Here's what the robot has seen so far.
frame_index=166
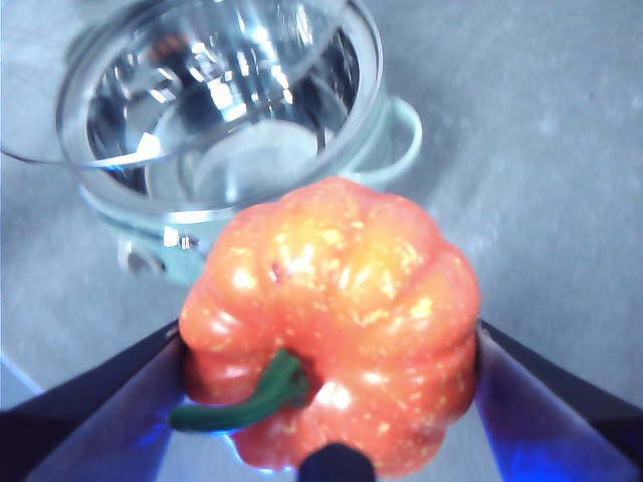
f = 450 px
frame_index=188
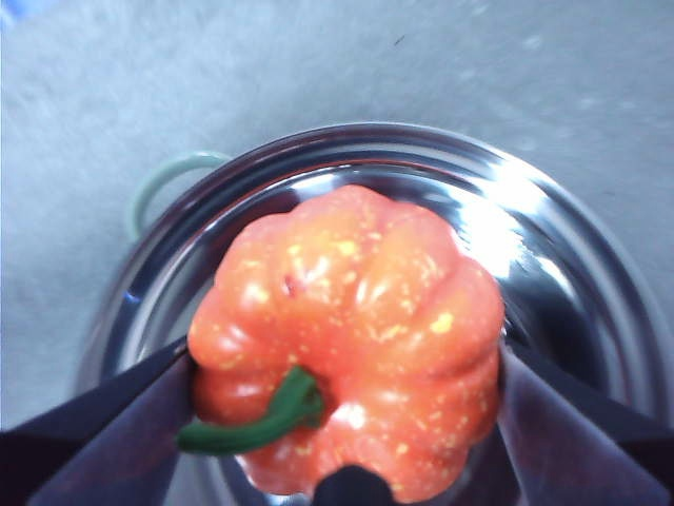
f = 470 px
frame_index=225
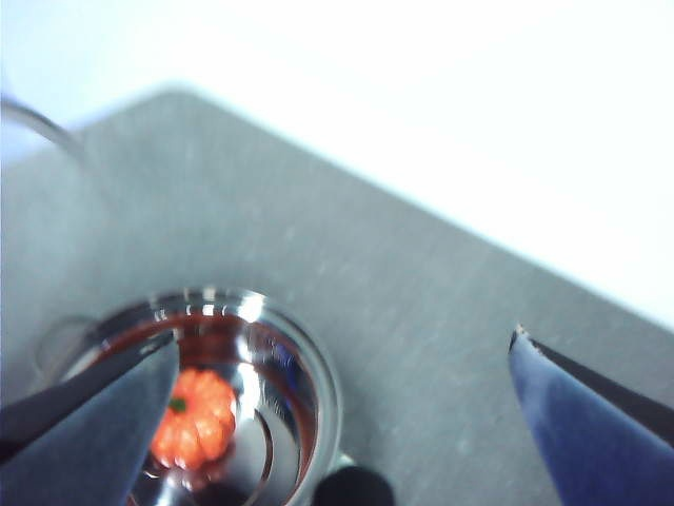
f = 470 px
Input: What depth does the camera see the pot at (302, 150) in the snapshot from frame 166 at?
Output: About 16.6 in
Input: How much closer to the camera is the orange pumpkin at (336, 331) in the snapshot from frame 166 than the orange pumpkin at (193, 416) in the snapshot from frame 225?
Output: 11.7 in
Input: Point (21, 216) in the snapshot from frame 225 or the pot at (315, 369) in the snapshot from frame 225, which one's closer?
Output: The pot at (315, 369) in the snapshot from frame 225
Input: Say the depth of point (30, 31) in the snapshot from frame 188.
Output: About 20.7 in
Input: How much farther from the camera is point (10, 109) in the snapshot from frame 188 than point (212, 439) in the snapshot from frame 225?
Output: 3.2 in
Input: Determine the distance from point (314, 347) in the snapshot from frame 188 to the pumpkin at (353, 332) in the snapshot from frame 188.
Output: About 0.4 in
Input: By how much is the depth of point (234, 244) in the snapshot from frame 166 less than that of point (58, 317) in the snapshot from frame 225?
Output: 18.0 in
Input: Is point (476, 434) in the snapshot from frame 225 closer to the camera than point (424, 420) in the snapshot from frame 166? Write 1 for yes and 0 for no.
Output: 0
